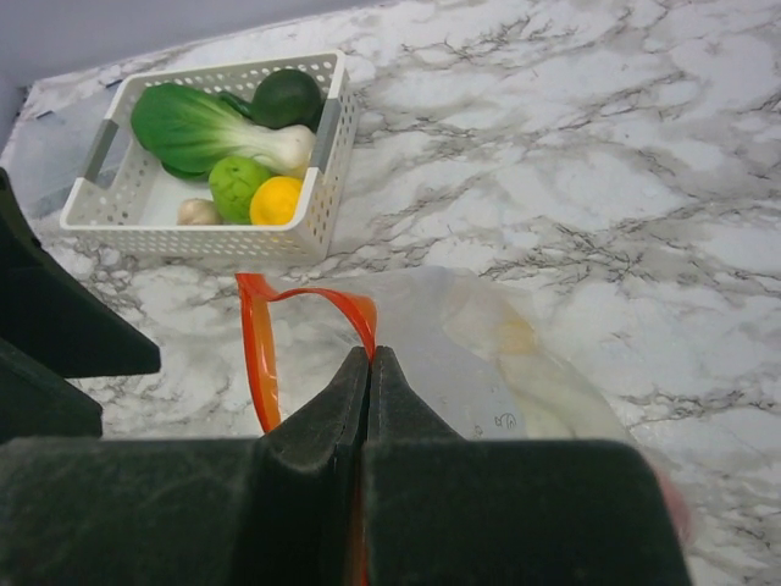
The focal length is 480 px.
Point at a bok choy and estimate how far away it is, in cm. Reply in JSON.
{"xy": [179, 122], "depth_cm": 52.7}
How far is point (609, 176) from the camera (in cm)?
43.7
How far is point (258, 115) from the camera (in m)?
0.508
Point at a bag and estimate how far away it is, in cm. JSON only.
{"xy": [457, 329], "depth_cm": 42.4}
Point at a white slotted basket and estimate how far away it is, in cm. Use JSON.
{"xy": [142, 214], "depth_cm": 58.8}
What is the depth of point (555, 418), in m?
0.366
